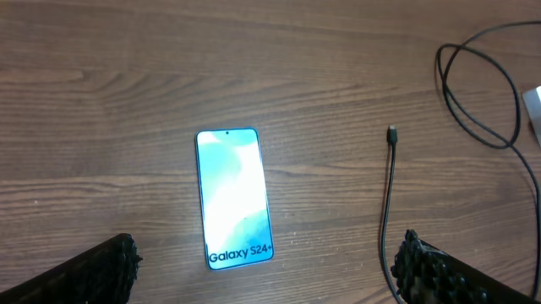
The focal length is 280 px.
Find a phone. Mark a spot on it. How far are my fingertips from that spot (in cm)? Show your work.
Where the fingertips would meet: pixel (268, 249), depth ≈ 9.5 cm
Phone: pixel (237, 230), depth ≈ 30.9 cm
Forward = object depth - fingertip depth = 30.9 - 9.5 = 21.4 cm
Right of the fingertips ≈ -3.7 cm
Down from the fingertips ≈ 5.4 cm
Straight-line distance = √(forward² + right² + down²) = √(21.4² + (-3.7)² + 5.4²) = 22.4 cm
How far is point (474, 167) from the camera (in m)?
0.444
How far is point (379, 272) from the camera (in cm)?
35.4
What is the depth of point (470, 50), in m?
0.512
